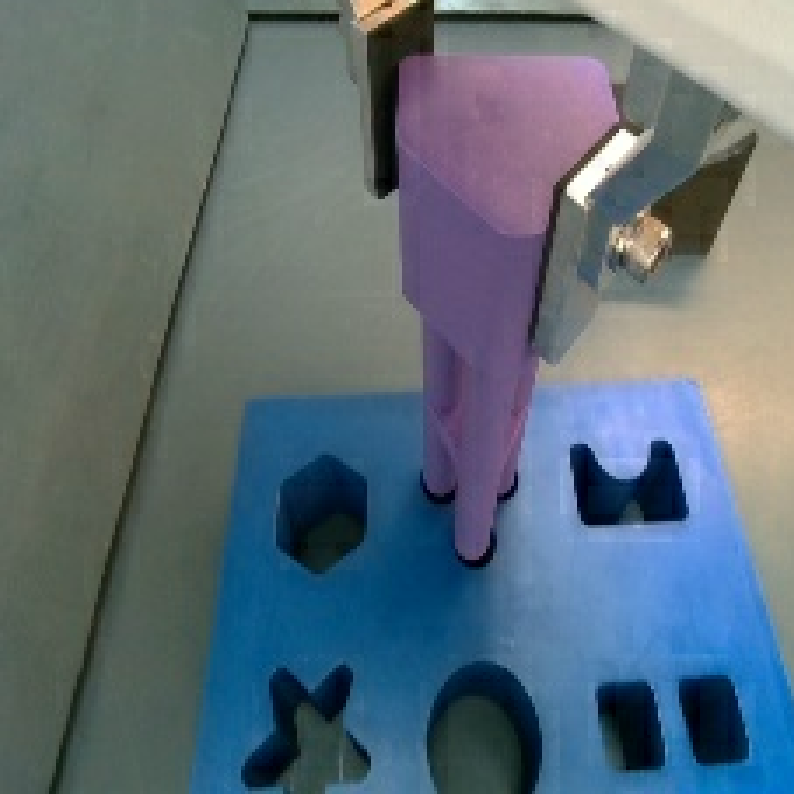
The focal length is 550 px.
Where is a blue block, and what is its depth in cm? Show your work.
Pixel: (659, 627)
Edges: (222, 587), (757, 587)
Size in the image = 757 - 222 = 535 px
True size ≈ 22.5 cm
Depth = focal length × true size / size in the image = 550 × 22.5 / 535 = 23.1 cm
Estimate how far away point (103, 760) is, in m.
0.241
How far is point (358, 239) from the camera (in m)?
0.388
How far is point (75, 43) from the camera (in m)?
0.329
